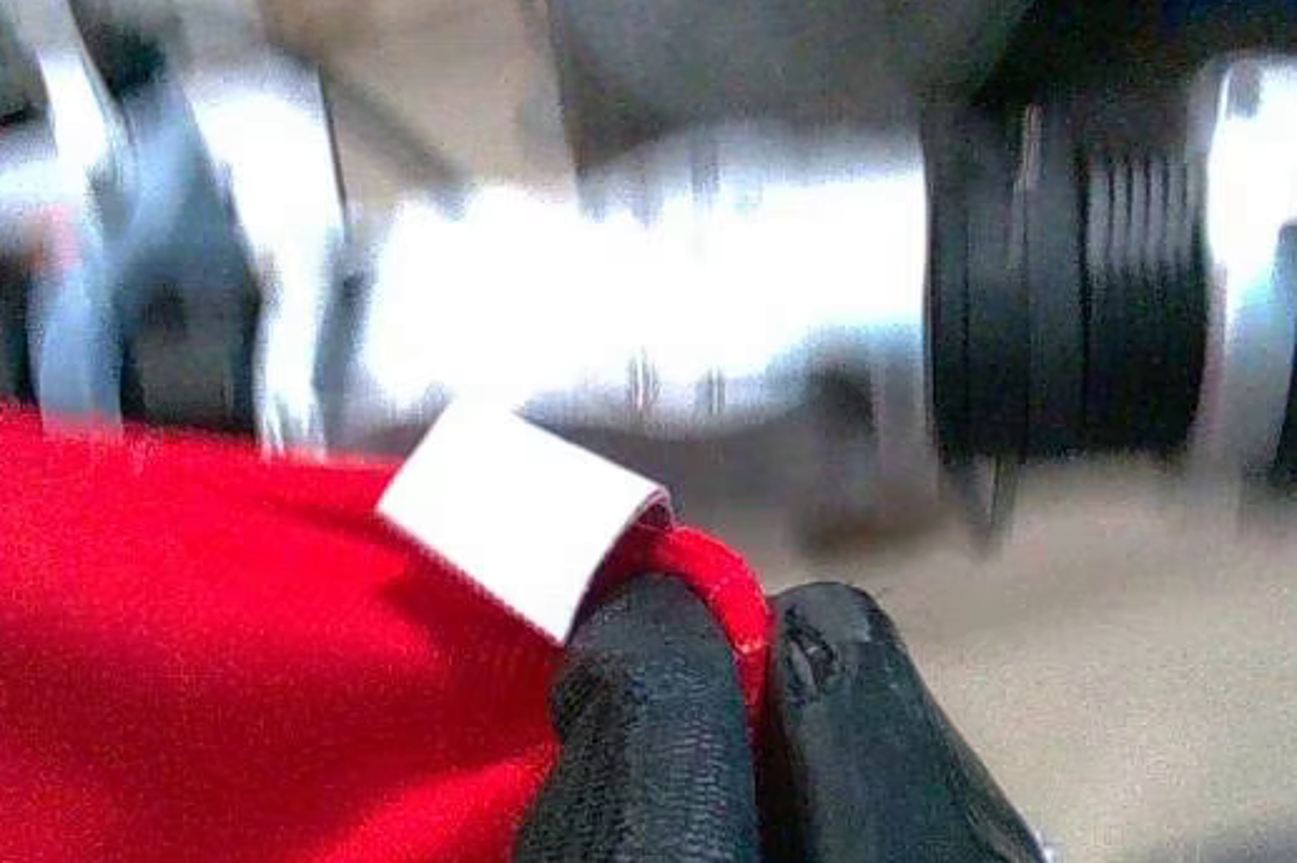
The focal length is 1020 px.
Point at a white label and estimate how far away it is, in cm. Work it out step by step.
Position in the image: (520, 508)
Endpoints: (470, 578), (565, 445)
Size in pixels = sqrt((565 - 470)**2 + (578 - 445)**2) = 163 px
Real size ~ 1.5 cm
Depth = focal length * real size / size in pixels = 1020 * 1.5 / 163 = 9.4 cm
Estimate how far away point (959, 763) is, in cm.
6.8
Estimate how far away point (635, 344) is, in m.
0.166
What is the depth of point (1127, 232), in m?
0.154
